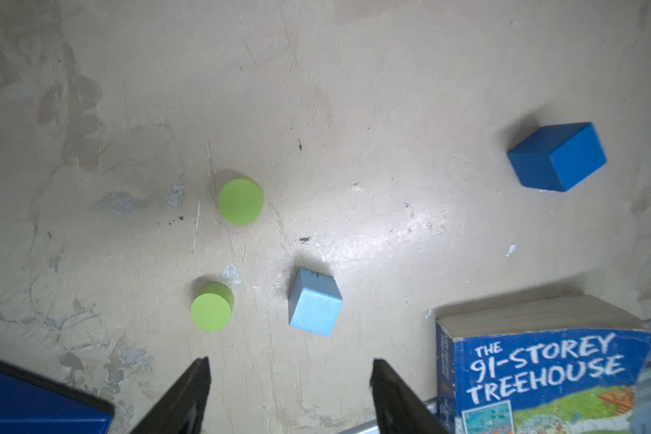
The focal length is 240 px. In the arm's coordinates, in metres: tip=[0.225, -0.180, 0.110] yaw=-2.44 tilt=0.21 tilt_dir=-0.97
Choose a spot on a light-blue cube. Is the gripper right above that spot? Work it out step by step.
Light-blue cube: at (314, 302)
Spot straight below the gripper: (285, 246)
Offset right in the picture: about 0.019 m
Offset up in the picture: about -0.027 m
Picture right, in the arm's axes = (cos(yaw), sin(yaw)) = (cos(-2.44), sin(-2.44)) = (-0.764, -0.645)
Picture up, in the arm's axes = (-sin(yaw), cos(yaw)) = (0.645, -0.764)
Move = offset right * picture right + offset up * picture up = 0.019 * (-0.764, -0.645) + (-0.027) * (0.645, -0.764) = (-0.032, 0.008) m
New position = tip + move = (0.225, -0.180) + (-0.032, 0.008) = (0.193, -0.172) m
Length of the move = sqrt((-0.032)^2 + 0.008^2) = 0.033 m
Lined up (within 0.02 m)? 0.033 >= 0.02, so no
